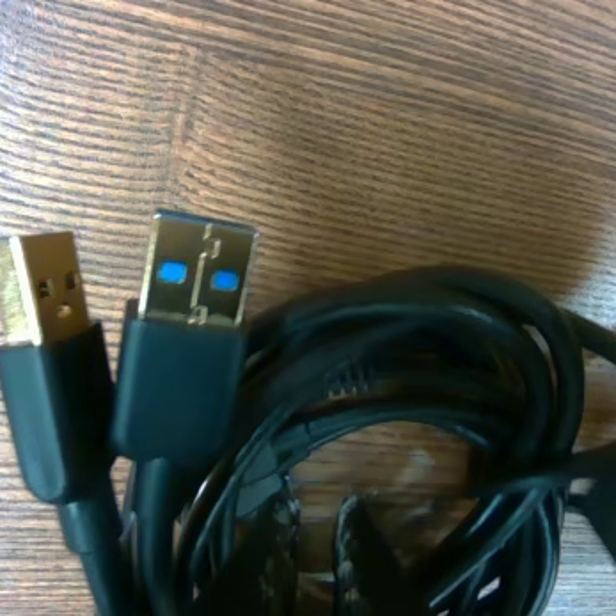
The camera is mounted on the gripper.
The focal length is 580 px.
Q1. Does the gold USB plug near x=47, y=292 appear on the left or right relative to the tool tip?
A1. left

